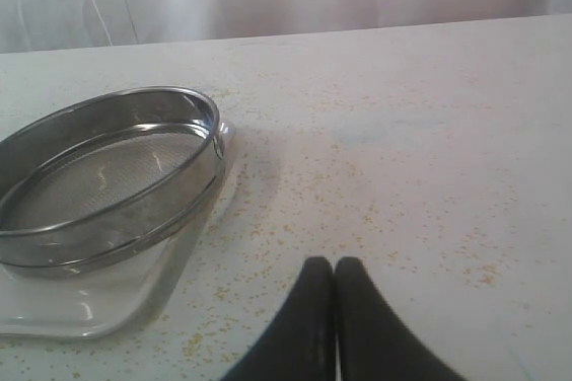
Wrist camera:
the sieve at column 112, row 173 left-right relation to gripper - left
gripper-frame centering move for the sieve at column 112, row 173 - left: 19.4 centimeters and down: 9.8 centimeters
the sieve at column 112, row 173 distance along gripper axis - 33.6 centimeters
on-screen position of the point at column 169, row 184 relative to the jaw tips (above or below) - above
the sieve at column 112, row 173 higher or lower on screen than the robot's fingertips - higher
